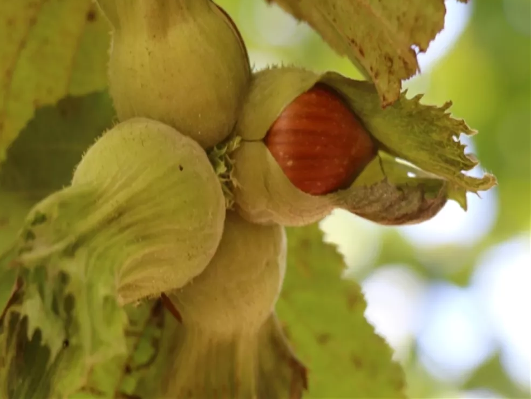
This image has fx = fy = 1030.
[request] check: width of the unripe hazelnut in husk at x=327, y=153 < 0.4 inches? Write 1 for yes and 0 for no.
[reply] 0
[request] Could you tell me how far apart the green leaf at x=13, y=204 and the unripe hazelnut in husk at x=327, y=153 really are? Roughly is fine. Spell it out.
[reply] Three inches.
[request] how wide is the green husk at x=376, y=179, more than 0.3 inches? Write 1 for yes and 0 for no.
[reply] 1
